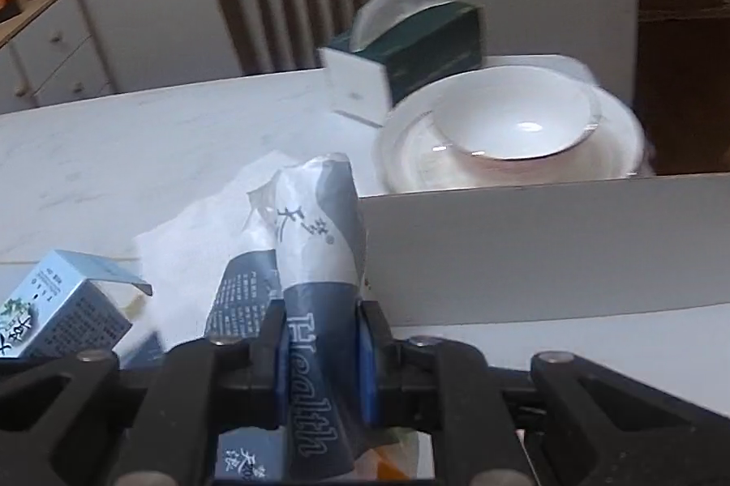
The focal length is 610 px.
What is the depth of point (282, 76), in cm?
70.9
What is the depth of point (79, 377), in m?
0.08
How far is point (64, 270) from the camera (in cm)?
20.0
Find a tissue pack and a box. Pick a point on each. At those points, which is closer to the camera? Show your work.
Tissue pack: pixel (57, 312), depth: about 18.9 cm
Box: pixel (431, 44), depth: about 55.7 cm
Compare the depths: 18.9 < 55.7
Answer: tissue pack
